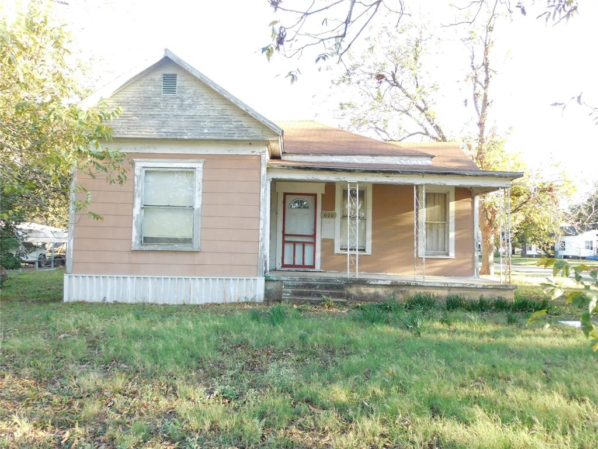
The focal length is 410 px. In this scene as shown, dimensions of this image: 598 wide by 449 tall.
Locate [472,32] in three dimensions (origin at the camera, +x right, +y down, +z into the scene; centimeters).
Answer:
(312, -345, 736)

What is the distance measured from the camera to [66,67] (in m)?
6.86

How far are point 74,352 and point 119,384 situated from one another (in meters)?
1.37

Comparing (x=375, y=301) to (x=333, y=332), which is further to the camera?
(x=375, y=301)

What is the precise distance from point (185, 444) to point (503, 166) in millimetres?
15661

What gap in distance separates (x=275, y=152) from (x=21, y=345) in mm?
6908

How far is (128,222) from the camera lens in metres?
9.25

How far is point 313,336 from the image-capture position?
19.2ft

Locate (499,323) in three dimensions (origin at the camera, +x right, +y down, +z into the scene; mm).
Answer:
(3502, 1728, 7137)

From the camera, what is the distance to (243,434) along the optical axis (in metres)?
3.53

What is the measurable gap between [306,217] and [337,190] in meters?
1.15

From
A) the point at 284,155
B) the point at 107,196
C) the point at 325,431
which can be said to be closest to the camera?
the point at 325,431

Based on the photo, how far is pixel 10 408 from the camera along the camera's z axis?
13.1ft

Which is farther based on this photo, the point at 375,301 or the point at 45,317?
the point at 375,301

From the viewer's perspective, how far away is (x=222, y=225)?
9320 millimetres

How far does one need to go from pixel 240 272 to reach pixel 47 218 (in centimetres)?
472

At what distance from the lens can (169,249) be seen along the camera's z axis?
9.25m

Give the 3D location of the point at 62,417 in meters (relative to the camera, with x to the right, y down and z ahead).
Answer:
(-2.22, 1.81, 3.83)

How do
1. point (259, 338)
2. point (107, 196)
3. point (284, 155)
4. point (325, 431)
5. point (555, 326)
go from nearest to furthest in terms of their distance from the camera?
point (325, 431)
point (259, 338)
point (555, 326)
point (107, 196)
point (284, 155)

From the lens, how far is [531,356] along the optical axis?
523cm

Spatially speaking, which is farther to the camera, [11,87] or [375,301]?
[375,301]

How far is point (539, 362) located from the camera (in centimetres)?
491

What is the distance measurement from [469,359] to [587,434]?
1681 mm
